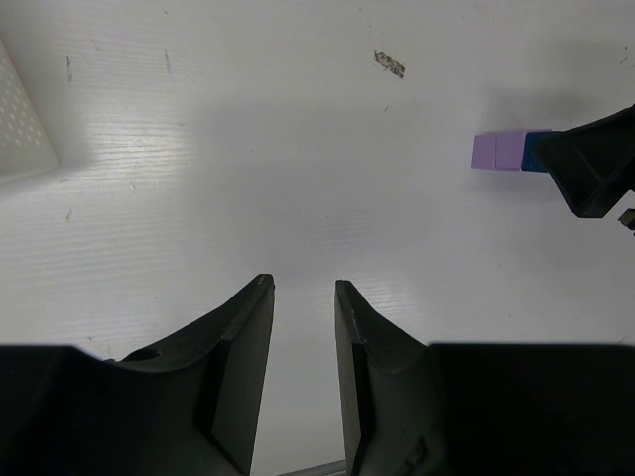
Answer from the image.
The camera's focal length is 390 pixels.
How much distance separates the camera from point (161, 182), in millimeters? 294mm or so.
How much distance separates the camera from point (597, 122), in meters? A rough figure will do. I'd estimate 0.23m.
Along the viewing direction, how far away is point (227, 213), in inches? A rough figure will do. Depth: 12in.
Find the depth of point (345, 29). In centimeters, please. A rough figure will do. Roughly 31cm.
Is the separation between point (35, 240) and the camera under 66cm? yes
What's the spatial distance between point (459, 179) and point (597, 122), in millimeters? It comes to 138mm.
